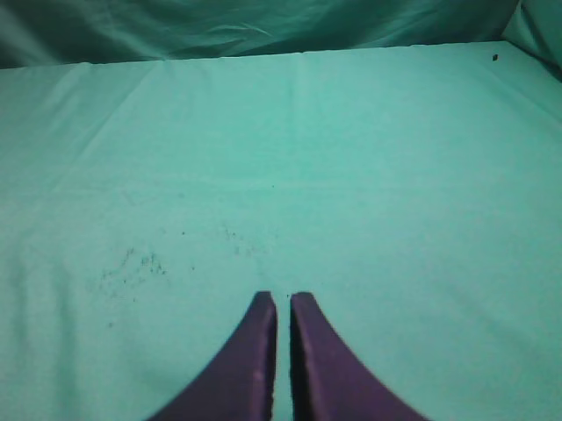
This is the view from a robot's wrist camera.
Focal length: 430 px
- Distance (the surface at (109, 158), the surface at (138, 196)) (inches): 3.5
- more remote of the surface at (197, 336) and the surface at (470, 384): surface at (197, 336)
- distance between the surface at (188, 289) and the surface at (470, 384) (inches): 7.1
- the surface at (188, 289) distance to camera (inches): 11.7
- how much farther the surface at (109, 158) is than the surface at (365, 190) (inches): 3.4
- the surface at (417, 295) distance from viewpoint (inches): 10.9
- camera-to-surface at (138, 196) distance (inches): 15.5
